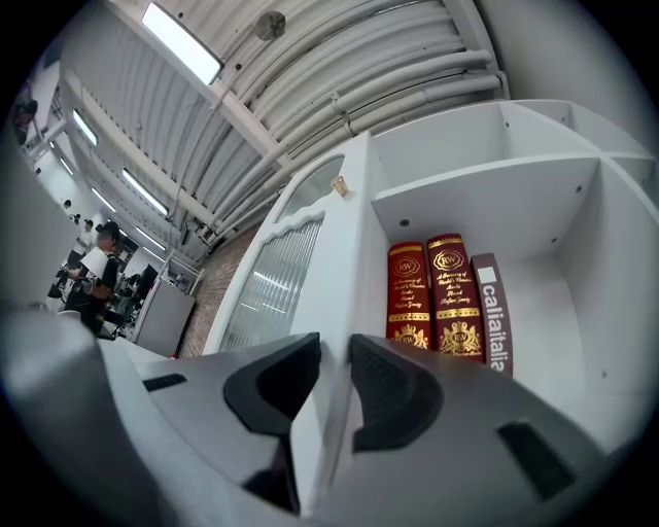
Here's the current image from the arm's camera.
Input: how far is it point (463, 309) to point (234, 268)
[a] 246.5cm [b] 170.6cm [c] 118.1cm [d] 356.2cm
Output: b
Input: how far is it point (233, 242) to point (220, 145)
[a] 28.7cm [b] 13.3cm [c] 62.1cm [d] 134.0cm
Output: d
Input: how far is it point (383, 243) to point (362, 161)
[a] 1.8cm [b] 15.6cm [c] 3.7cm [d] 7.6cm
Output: b
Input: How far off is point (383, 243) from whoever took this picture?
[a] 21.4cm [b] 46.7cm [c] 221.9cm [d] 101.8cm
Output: a
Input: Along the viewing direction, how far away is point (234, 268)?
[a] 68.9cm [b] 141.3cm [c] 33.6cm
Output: b
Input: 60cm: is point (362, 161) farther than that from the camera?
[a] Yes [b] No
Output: b
